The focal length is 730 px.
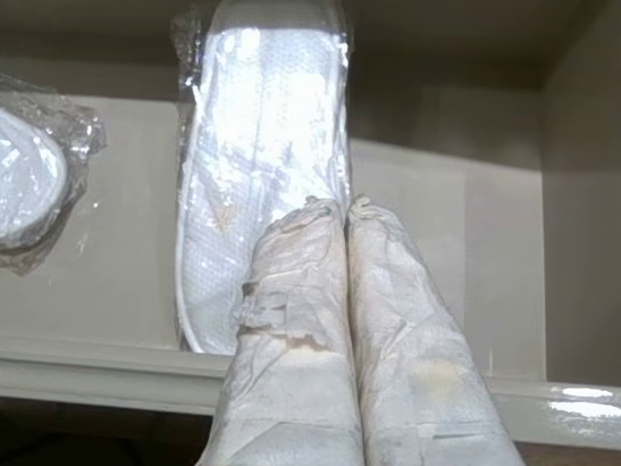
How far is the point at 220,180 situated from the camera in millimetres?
429

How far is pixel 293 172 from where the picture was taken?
41.9 centimetres

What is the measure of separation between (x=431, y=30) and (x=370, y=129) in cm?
7.4

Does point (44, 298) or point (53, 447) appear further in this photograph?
point (53, 447)

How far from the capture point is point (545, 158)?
0.481 metres

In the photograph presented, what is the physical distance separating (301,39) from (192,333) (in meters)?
0.184

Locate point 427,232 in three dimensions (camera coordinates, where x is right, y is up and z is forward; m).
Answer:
(0.074, 0.000, 0.475)

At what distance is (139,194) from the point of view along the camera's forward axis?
495mm

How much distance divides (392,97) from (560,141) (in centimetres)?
11.4

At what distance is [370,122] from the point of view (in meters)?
0.497

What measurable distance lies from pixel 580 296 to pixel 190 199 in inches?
8.91

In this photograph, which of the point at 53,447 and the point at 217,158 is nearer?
the point at 217,158

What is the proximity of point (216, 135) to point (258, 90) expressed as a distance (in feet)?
0.118

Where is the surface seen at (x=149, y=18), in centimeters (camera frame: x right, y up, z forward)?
(-10.8, 14.2, 49.0)

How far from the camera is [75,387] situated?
0.819 ft

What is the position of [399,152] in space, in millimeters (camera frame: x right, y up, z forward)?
(57, 52, 490)

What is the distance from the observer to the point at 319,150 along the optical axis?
1.386 feet

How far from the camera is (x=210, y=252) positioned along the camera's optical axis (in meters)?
0.431

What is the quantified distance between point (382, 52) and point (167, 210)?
179 millimetres

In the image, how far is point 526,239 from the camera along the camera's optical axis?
47.3 centimetres

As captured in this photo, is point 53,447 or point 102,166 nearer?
point 102,166
